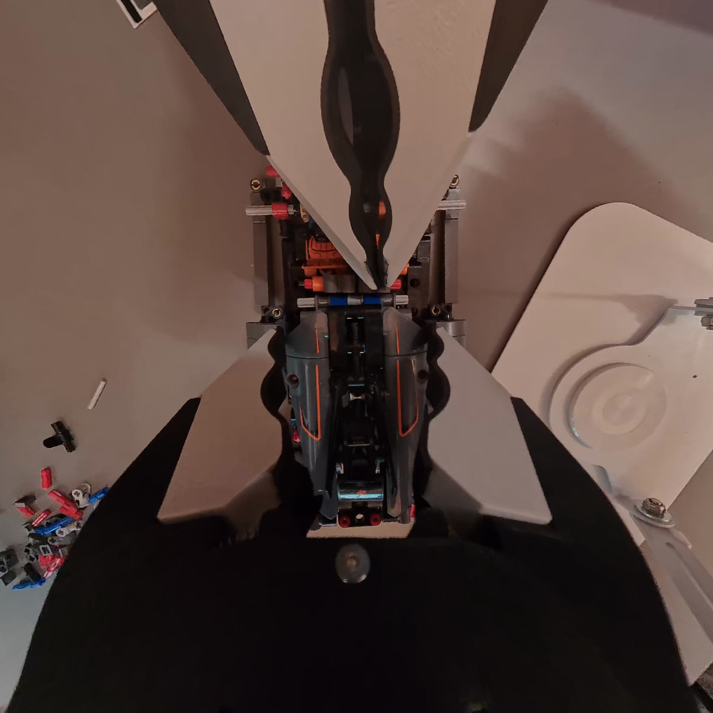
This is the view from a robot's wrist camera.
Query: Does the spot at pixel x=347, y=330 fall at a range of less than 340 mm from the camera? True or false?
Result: true
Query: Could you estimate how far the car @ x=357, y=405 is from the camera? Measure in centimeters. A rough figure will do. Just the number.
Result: 15
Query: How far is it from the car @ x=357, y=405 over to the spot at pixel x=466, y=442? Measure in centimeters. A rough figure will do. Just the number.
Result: 8
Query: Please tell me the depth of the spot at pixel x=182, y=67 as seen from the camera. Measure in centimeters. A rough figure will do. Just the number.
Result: 17
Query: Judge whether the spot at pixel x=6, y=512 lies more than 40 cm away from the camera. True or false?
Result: false
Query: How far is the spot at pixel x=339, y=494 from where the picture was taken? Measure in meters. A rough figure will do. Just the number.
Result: 0.15
